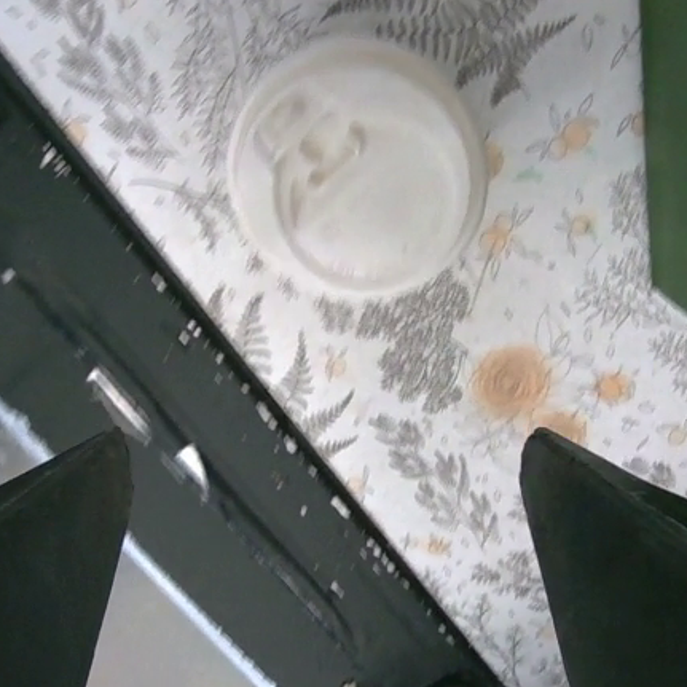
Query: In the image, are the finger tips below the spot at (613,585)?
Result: no
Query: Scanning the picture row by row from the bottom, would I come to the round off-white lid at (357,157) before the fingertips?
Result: no
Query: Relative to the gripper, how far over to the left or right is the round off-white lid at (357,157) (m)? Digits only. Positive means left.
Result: -0.01
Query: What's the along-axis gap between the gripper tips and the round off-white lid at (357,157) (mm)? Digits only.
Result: 114
